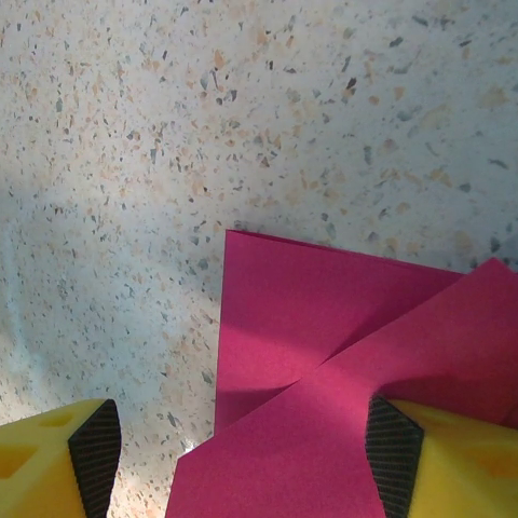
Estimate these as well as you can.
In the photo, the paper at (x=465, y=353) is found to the right of the gripper.
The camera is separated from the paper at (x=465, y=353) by 77 mm.
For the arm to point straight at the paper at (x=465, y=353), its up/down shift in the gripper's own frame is 23 mm up.
